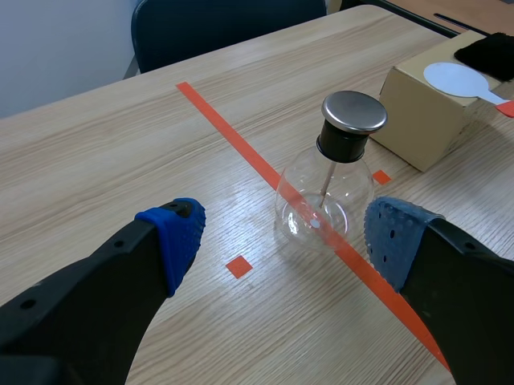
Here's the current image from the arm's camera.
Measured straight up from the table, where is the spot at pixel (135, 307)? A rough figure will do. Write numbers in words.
two hundred two millimetres
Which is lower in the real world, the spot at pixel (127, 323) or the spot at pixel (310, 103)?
the spot at pixel (310, 103)
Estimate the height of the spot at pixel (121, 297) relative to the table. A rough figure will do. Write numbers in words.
two hundred ten millimetres
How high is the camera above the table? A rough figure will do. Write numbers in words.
two hundred ninety-five millimetres
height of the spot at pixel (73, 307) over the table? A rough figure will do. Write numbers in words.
two hundred twenty-four millimetres
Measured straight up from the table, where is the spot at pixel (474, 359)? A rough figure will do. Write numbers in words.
two hundred seven millimetres
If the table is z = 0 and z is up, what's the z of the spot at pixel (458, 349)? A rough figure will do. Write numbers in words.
two hundred three millimetres
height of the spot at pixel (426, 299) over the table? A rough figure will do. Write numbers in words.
two hundred one millimetres
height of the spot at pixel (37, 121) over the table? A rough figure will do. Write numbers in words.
zero millimetres
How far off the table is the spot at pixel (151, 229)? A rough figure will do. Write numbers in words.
two hundred eleven millimetres
